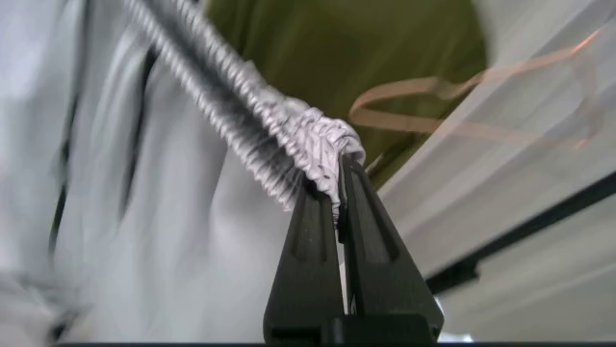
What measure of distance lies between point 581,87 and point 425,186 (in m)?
0.531

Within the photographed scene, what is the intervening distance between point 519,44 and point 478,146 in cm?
31.0

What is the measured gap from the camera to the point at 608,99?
774 mm

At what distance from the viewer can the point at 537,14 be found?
0.786m

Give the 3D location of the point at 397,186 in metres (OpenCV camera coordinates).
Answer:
(0.358, 0.055, 1.216)

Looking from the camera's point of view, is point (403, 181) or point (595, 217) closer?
point (595, 217)

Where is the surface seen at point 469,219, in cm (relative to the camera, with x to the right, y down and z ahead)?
(59.9, 17.2, 112.8)

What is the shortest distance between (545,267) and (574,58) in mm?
676

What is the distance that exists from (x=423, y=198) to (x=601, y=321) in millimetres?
676

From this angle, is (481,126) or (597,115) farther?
(481,126)

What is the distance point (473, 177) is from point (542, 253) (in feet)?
1.116

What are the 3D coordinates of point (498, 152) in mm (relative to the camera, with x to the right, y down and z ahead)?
(608, -62, 972)

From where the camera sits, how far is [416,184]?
1.180 meters

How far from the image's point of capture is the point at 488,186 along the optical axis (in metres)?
1.036

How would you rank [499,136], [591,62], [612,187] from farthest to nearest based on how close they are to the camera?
[499,136]
[591,62]
[612,187]

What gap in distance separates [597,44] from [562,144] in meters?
0.263

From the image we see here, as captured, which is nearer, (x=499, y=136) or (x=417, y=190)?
(x=499, y=136)

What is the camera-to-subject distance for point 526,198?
3.245 feet

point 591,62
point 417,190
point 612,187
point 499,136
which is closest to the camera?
point 612,187

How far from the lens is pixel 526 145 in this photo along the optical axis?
36.15 inches

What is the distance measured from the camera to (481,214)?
43.07 inches

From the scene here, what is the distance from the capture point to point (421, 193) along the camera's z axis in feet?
3.878

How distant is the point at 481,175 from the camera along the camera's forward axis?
3.377 feet
